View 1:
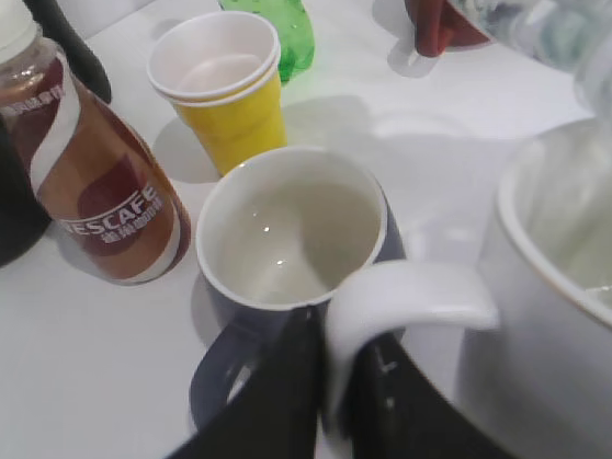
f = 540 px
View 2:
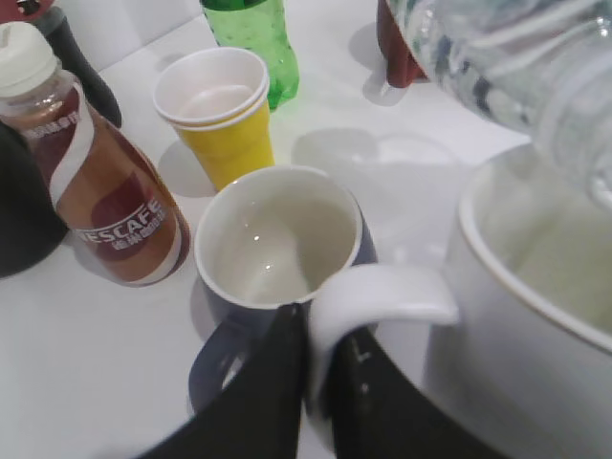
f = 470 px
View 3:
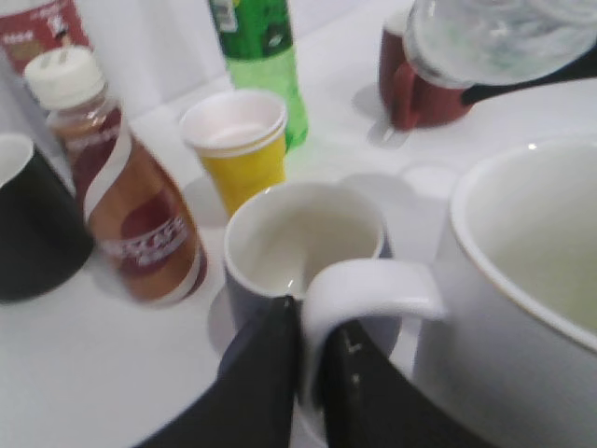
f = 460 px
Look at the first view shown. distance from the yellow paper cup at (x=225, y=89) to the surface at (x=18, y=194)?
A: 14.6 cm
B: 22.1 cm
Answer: A
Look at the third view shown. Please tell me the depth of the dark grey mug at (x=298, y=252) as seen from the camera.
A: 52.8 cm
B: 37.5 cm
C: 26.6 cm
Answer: C
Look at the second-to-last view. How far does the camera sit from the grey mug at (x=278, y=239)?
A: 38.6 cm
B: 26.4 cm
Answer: B
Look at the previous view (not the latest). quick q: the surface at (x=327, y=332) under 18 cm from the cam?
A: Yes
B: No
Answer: A
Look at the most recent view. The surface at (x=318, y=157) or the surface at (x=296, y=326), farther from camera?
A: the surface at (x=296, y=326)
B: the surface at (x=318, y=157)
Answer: B
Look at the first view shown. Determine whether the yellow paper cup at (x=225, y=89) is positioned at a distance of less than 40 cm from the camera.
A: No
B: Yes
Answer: B
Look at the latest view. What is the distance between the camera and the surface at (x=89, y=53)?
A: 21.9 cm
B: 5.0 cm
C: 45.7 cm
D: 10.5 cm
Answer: A
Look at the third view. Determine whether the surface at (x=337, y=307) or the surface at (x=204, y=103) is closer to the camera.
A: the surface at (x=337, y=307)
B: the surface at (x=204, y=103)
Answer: A
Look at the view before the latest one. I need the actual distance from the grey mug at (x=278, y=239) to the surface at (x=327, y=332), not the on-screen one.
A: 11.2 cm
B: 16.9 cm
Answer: B
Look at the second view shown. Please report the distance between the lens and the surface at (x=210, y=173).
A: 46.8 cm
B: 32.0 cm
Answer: B
